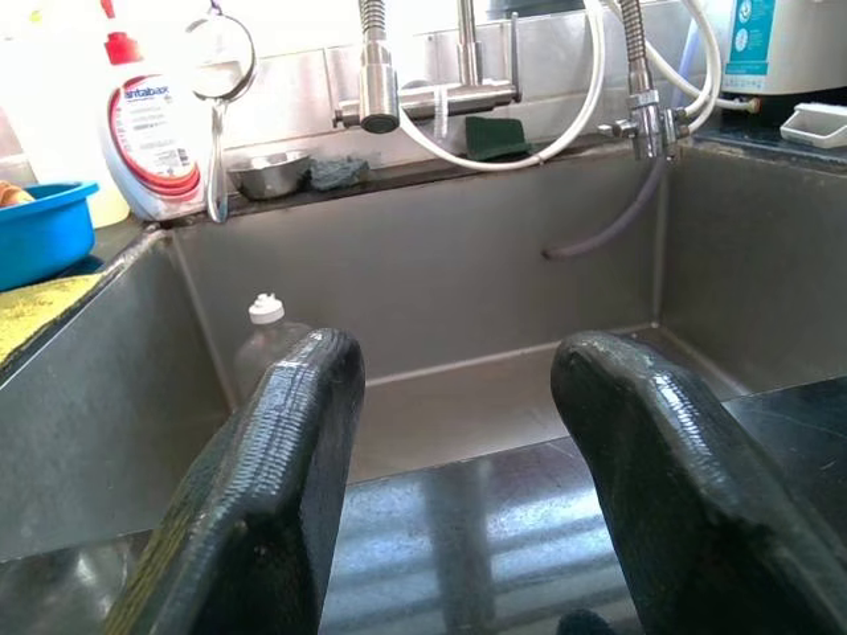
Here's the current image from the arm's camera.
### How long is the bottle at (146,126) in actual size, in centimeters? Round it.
14 centimeters.

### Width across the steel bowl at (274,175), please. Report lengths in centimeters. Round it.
7 centimeters.

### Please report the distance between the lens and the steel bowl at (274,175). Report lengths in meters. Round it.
0.50 meters.

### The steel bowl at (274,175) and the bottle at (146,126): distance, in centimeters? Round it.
11 centimeters.

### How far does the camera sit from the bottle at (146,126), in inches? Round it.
18 inches.

